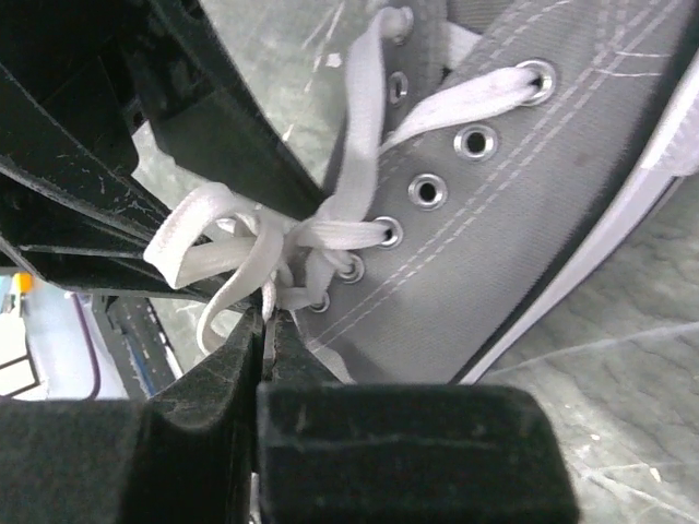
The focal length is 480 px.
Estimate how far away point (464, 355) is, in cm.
13.1
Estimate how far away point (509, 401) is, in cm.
3.4
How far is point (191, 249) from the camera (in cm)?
12.1
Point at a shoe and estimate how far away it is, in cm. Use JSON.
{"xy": [510, 163], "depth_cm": 10.6}
